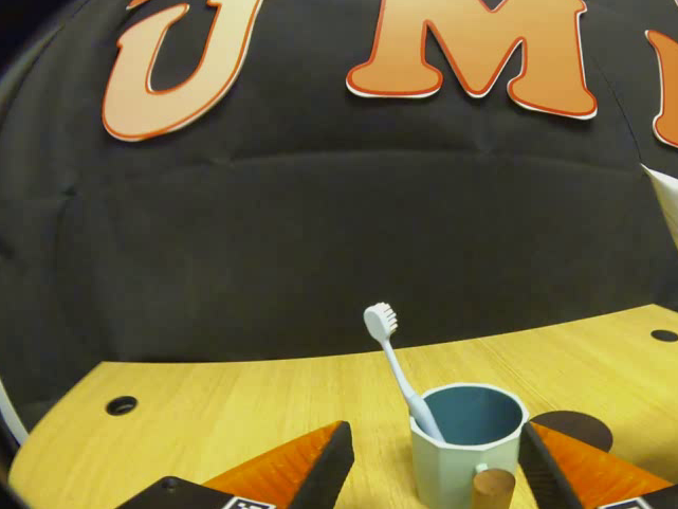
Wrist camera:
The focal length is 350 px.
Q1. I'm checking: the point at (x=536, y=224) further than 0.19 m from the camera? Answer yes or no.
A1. yes

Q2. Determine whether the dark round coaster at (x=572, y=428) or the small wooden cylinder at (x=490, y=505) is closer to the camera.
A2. The small wooden cylinder is closer.

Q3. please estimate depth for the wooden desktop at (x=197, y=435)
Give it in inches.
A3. About 12.9 in from the camera.

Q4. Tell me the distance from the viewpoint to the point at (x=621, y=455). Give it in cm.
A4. About 18.1 cm.

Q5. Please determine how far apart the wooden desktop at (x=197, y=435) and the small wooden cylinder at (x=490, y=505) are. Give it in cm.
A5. 34.0 cm

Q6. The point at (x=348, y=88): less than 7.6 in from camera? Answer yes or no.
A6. no

